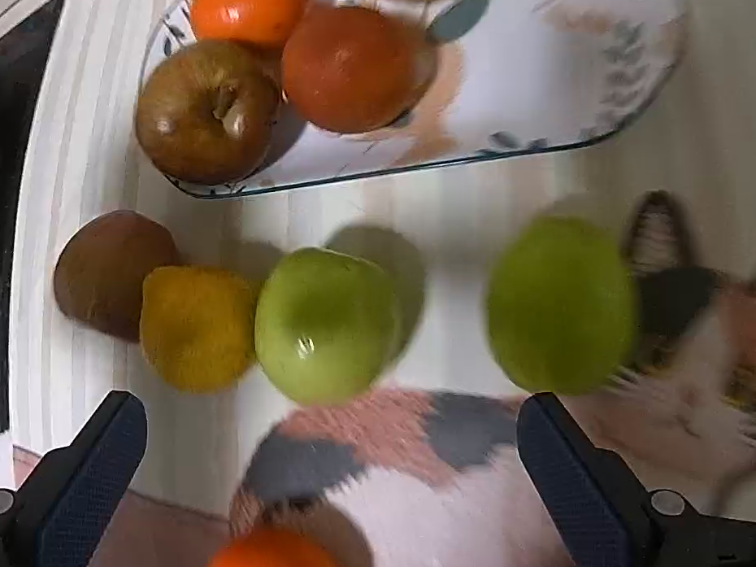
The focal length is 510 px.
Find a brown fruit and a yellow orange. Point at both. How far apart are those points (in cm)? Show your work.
Brown fruit: pixel (110, 272), depth ≈ 21.5 cm
Yellow orange: pixel (197, 329), depth ≈ 19.1 cm
Gap across the image ≈ 5.3 cm
Depth gap = 21.5 - 19.1 = 2.4 cm
Straight-line distance = √(gap across the image² + depth gap²) = √(5.3² + 2.4²) = 5.8 cm
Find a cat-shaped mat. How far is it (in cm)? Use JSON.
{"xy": [642, 439], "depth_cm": 15.7}
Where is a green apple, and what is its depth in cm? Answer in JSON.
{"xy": [325, 325], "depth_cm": 17.0}
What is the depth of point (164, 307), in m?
0.195
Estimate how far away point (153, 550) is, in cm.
24.8
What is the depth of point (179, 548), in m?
0.240
